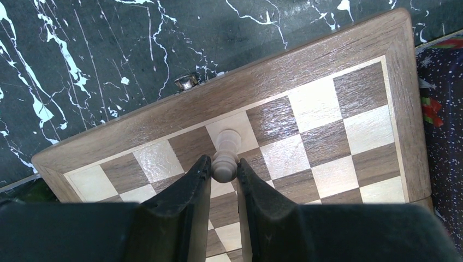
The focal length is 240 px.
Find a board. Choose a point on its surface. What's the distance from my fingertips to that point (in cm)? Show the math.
Where the fingertips would meet: pixel (223, 161), depth ≈ 14.9 cm
Board: pixel (319, 105), depth ≈ 16.0 cm
Forward = object depth - fingertip depth = 16.0 - 14.9 = 1.1 cm
Right of the fingertips ≈ 6.5 cm
Down from the fingertips ≈ -3.7 cm
Distance = √(forward² + right² + down²) = √(1.1² + 6.5² + (-3.7)²) = 7.6 cm
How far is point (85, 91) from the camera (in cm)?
18.9
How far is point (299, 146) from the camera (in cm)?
17.2
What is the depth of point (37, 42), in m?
0.177
